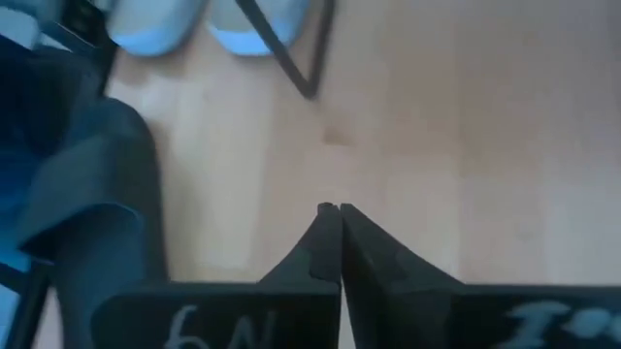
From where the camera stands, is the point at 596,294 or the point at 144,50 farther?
the point at 144,50

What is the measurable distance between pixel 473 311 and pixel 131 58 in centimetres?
37.8

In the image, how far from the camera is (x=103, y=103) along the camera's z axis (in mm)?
288

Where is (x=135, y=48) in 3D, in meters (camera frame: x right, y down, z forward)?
(-0.165, -0.119, 0.291)

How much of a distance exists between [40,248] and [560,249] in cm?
36.2

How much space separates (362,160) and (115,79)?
0.888 ft

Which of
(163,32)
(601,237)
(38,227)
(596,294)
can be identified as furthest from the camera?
(163,32)

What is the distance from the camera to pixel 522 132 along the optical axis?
20.4cm

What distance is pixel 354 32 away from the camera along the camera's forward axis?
0.259 m

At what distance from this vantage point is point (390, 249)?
7.1 centimetres

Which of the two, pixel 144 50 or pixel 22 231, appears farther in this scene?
pixel 144 50

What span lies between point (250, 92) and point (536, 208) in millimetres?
225

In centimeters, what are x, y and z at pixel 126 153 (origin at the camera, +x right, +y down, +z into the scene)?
(-14.9, -1.8, 25.1)

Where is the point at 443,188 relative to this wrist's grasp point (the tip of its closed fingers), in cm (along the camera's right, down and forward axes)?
(7.7, -1.0, 9.8)

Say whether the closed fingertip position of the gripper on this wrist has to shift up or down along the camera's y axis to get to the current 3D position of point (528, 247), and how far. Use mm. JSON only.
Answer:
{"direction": "down", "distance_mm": 24}

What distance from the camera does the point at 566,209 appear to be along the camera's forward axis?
0.185m

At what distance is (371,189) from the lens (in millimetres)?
219

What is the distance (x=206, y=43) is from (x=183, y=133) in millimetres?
93

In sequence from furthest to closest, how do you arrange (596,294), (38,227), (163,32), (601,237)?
(163,32), (38,227), (601,237), (596,294)

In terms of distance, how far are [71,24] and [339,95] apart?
0.871ft

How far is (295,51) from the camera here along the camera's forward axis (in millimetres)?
269

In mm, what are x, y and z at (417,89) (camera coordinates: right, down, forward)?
(78, -63, 231)

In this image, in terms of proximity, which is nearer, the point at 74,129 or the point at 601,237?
the point at 601,237

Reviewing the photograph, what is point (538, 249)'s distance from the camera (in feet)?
0.603

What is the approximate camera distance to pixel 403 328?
0.052 meters

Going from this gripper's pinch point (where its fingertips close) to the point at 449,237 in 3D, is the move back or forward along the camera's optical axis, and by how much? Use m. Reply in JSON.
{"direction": "forward", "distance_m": 0.089}

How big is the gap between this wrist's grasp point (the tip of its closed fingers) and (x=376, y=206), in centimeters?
11.2
